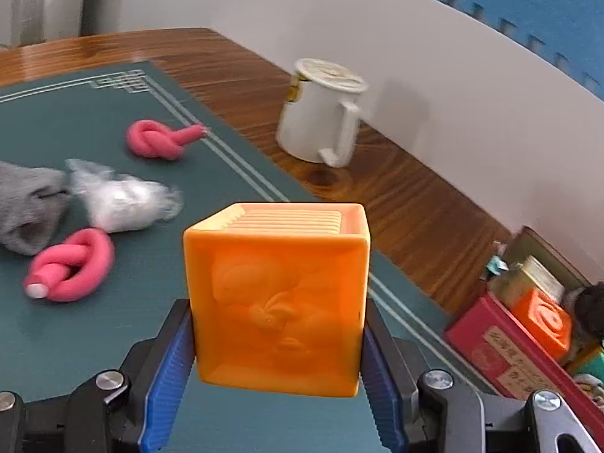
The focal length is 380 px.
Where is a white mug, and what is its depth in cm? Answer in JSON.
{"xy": [322, 114], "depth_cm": 39.7}
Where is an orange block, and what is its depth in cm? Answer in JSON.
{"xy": [277, 276], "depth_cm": 9.8}
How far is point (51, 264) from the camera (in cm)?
21.7
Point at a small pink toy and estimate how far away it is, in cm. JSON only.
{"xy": [51, 279], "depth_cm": 20.5}
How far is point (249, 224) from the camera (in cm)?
10.6
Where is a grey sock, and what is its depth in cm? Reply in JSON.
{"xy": [10, 204], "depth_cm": 22.0}
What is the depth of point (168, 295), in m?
0.247
